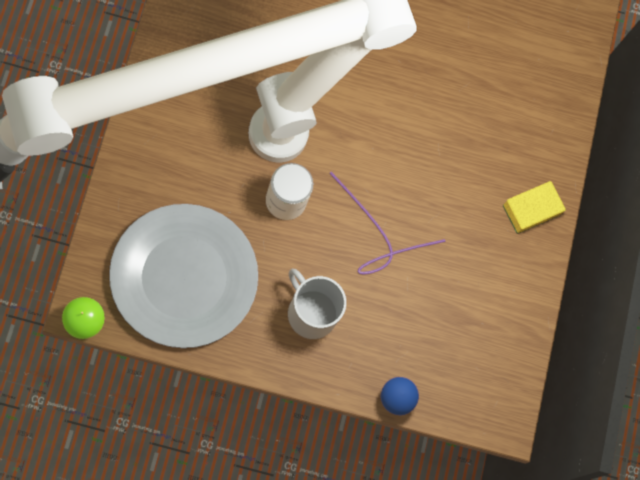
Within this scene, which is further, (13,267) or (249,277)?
(13,267)

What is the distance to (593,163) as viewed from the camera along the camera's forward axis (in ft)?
9.201

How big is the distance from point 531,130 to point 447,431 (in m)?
0.598

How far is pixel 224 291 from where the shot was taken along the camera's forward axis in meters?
2.345

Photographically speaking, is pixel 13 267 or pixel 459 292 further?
pixel 13 267

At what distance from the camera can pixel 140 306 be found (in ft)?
7.588

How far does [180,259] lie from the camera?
7.712ft

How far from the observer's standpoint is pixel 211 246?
2364 millimetres

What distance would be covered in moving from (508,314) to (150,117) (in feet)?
2.442

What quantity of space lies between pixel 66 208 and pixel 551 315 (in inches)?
48.36

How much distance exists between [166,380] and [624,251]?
1.123 metres

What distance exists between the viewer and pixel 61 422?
116.13 inches

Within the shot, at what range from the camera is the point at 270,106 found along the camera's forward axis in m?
2.264

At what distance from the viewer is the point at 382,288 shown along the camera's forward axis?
2389 mm

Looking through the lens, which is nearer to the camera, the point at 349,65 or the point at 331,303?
the point at 349,65

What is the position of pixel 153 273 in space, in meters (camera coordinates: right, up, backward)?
(-0.294, -0.059, -2.338)

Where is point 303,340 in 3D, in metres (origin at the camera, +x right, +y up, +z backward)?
(-0.029, -0.178, -2.345)

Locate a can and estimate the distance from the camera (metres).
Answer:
(289, 191), 2.299 metres
